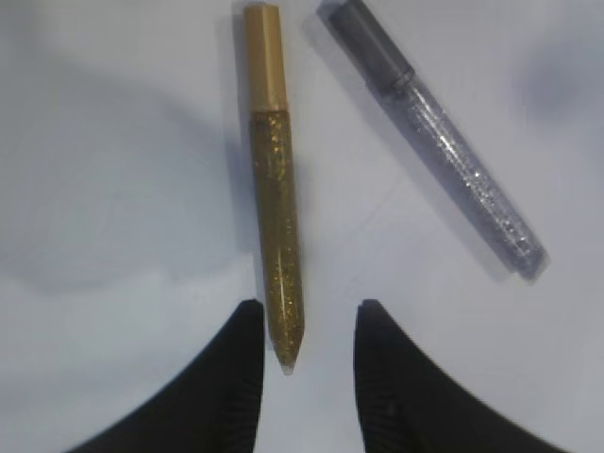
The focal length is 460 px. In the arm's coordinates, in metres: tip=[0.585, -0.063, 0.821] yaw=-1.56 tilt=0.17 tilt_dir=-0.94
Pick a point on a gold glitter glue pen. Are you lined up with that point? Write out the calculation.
Gold glitter glue pen: at (276, 190)
Where the gripper would land: (291, 263)
Gap right in the image ~ -0.005 m
Gap up in the image ~ 0.026 m
Image right, in the arm's axes = (cos(yaw), sin(yaw)) = (cos(-1.56), sin(-1.56)) = (0.011, -1.000)
Image up, in the arm's axes = (-sin(yaw), cos(yaw)) = (1.000, 0.011)
Move = gap right * image right + gap up * image up = -0.005 * (0.011, -1.000) + 0.026 * (1.000, 0.011) = (0.026, 0.005) m
New position = tip + move = (0.585, -0.063) + (0.026, 0.005) = (0.611, -0.058) m
Distance to move = sqrt(0.026**2 + 0.005**2) = 0.026 m
Lined up (within 0.02 m)? 0.026 >= 0.02, so no
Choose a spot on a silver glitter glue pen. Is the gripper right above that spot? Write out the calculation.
Silver glitter glue pen: at (444, 151)
Where the gripper would land: (291, 263)
Gap right in the image ~ 0.056 m
Gap up in the image ~ 0.038 m
Image right, in the arm's axes = (cos(yaw), sin(yaw)) = (cos(-1.56), sin(-1.56)) = (0.011, -1.000)
Image up, in the arm's axes = (-sin(yaw), cos(yaw)) = (1.000, 0.011)
Move = gap right * image right + gap up * image up = 0.056 * (0.011, -1.000) + 0.038 * (1.000, 0.011) = (0.039, -0.056) m
New position = tip + move = (0.585, -0.063) + (0.039, -0.056) = (0.624, -0.119) m
Distance to move = sqrt(0.039**2 + (-0.056)**2) = 0.068 m
Lined up (within 0.02 m)? 0.068 >= 0.02, so no
